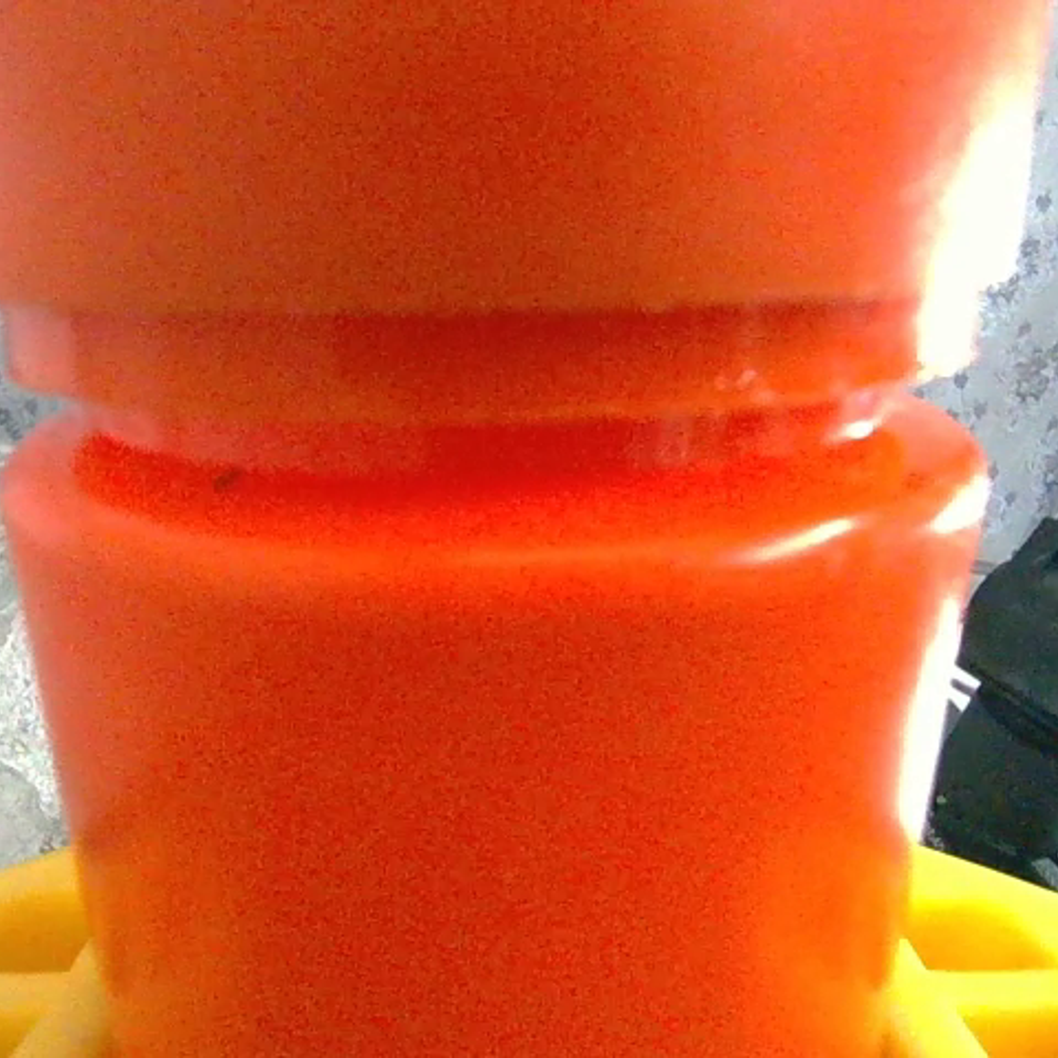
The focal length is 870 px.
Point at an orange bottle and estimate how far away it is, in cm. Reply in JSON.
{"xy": [492, 530], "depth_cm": 4.6}
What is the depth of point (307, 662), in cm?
4.5
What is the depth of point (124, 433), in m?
0.05
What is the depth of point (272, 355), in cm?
4.5
